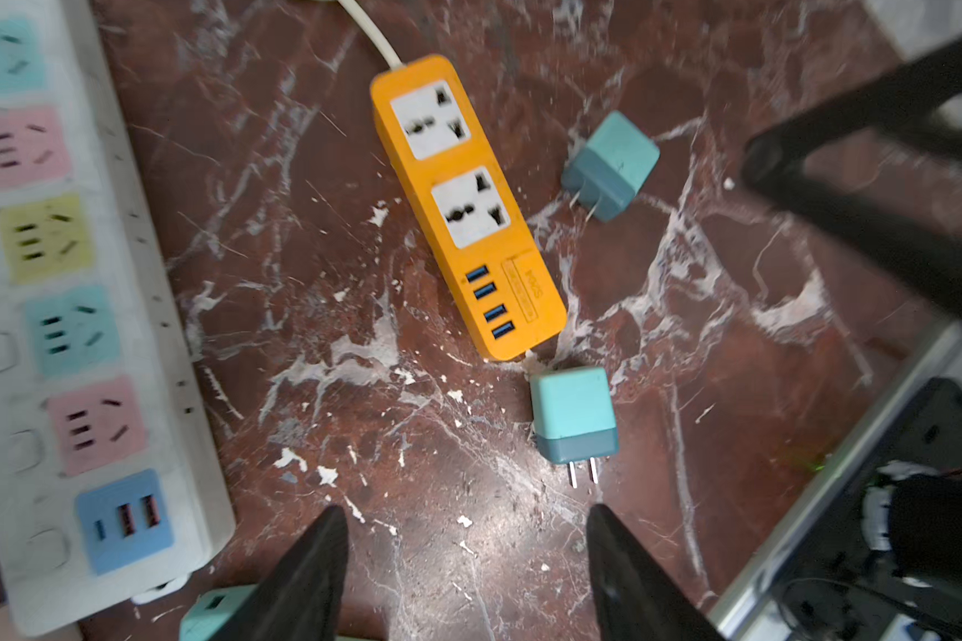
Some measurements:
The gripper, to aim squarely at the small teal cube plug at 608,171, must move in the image up.
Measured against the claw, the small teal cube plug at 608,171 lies right.
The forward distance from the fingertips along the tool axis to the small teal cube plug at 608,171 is 17.0 centimeters.
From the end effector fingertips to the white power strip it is 17.8 centimeters.
